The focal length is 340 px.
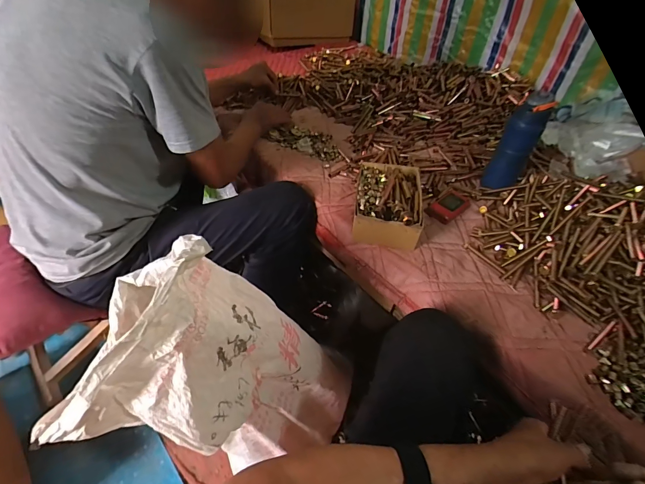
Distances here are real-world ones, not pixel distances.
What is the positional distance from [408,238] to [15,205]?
676mm

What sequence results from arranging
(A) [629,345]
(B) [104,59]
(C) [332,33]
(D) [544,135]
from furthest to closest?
(C) [332,33] → (D) [544,135] → (A) [629,345] → (B) [104,59]

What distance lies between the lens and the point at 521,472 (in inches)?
13.31

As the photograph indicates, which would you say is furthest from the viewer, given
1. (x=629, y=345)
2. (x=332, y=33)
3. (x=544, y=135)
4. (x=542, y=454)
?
(x=332, y=33)

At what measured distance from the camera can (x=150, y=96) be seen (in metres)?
0.536

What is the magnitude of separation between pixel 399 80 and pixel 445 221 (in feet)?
1.903

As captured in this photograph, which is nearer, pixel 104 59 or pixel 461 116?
pixel 104 59

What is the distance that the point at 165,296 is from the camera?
0.378 meters

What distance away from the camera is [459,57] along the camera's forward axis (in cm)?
123.0

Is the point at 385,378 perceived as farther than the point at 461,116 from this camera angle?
No

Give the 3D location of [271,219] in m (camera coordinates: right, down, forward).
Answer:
(-0.108, -0.049, 0.735)

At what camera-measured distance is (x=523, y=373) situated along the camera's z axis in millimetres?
555

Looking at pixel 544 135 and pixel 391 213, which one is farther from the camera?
pixel 544 135

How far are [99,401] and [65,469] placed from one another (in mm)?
627

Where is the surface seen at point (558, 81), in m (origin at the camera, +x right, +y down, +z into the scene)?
(0.693, -0.472, 1.008)

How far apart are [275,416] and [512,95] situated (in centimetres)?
109.6

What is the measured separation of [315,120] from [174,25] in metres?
0.490

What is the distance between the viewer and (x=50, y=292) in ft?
2.137

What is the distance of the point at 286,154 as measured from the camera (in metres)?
0.887

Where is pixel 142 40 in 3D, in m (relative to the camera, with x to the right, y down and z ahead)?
(-0.256, -0.286, 0.487)

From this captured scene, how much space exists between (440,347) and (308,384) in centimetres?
28.1

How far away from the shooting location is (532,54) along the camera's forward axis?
1052 mm

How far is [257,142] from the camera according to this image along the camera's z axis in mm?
904
